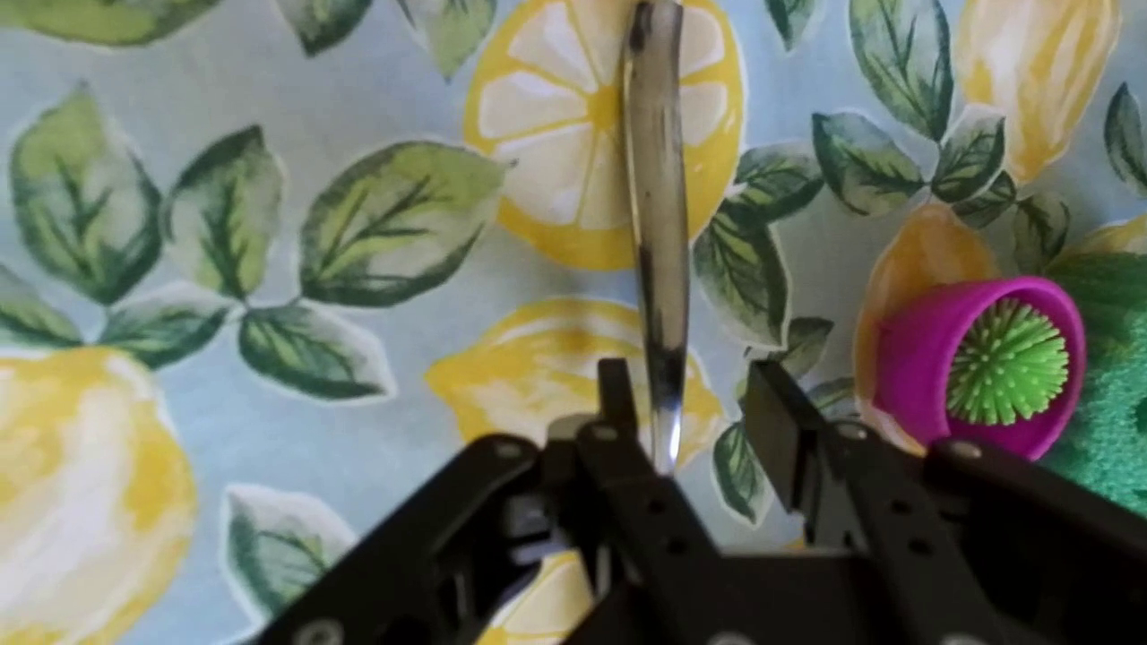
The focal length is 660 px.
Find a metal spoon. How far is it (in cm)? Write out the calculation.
Location: (662, 225)
Edge pixels: (633, 238), (687, 236)
Apparent size = sqrt((687 - 633)^2 + (238 - 236)^2) = 54 px
Physical size: about 1.4 cm
Distance = focal length * physical size / apparent size = 660 * 1.4 / 54 = 17.1 cm
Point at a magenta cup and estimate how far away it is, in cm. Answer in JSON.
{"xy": [909, 367], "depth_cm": 19.1}
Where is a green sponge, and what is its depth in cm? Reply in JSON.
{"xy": [1111, 386], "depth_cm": 19.8}
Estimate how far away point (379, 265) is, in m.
0.156
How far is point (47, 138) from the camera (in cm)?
13.0
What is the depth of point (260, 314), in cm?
14.9
